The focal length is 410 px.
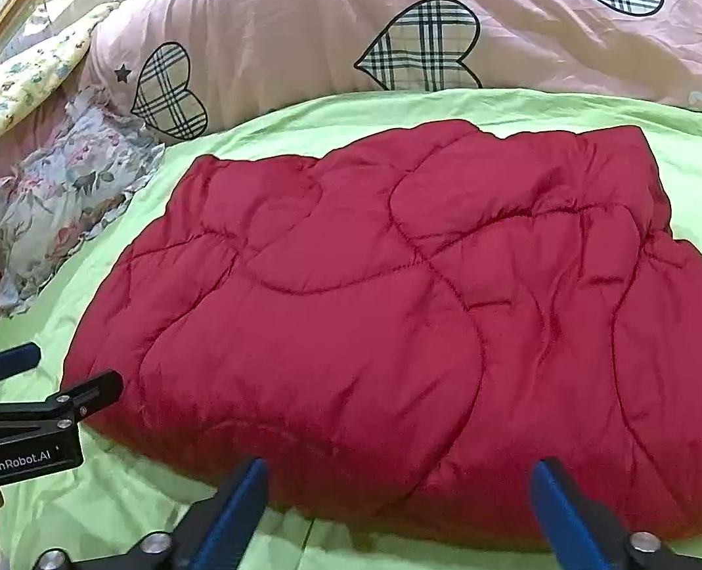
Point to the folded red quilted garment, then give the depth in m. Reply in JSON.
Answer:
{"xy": [422, 322], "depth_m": 0.175}

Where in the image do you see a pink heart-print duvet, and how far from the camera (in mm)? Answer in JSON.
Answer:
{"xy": [323, 19], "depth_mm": 494}

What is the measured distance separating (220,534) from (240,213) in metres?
0.257

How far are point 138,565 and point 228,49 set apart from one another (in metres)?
0.680

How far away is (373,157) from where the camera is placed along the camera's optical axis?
0.989 ft

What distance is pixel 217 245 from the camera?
0.926ft

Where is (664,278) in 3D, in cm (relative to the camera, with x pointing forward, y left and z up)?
(15.9, -15.5, 1.0)

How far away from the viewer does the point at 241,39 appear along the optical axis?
0.538 metres

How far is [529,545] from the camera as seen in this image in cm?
13.9

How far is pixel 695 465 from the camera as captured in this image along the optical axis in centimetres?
10.0

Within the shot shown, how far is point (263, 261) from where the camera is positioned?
245 mm

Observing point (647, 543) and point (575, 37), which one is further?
point (575, 37)

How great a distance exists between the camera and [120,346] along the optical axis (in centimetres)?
23.9

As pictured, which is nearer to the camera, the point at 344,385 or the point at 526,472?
the point at 526,472

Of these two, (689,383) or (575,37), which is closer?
(689,383)

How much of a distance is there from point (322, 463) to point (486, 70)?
0.540 meters

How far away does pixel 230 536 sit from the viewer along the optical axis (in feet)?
0.253

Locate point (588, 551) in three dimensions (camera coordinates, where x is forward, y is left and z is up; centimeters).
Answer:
(5.8, -4.8, -5.3)

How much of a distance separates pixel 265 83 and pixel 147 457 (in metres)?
0.557
